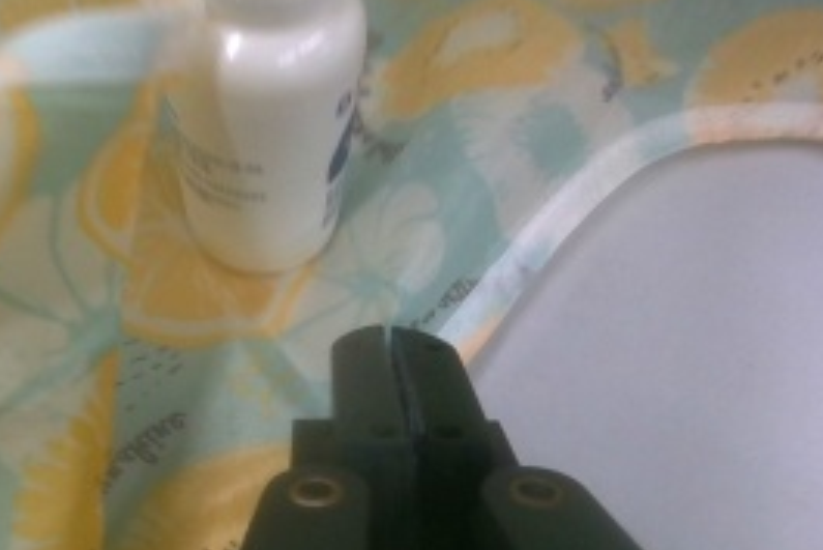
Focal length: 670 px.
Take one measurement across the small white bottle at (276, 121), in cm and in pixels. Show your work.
Actual size ≈ 2.9 cm
Opposite edges: (175, 121), (355, 121)
Apparent size = 355 − 175 = 180 px
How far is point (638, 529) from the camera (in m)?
0.114
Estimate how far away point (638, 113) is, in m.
0.152
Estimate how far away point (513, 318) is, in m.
0.129
